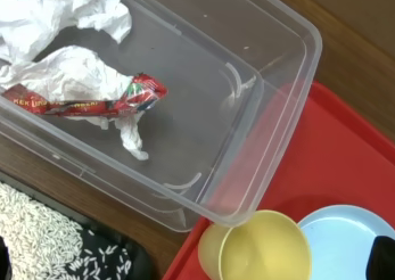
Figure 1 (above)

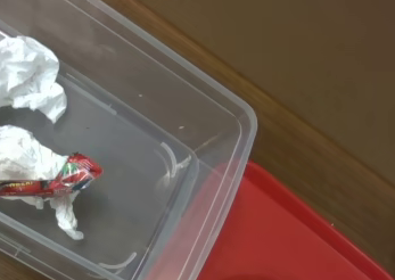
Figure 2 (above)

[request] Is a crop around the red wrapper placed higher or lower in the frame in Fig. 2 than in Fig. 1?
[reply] Lower
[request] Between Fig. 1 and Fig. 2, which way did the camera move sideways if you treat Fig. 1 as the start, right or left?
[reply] Right
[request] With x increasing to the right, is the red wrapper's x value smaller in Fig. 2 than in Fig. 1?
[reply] Yes
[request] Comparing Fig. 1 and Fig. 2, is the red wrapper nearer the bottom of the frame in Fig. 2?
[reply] Yes
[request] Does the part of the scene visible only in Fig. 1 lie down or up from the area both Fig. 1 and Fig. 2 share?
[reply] Down
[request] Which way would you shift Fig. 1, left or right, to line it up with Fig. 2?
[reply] Left
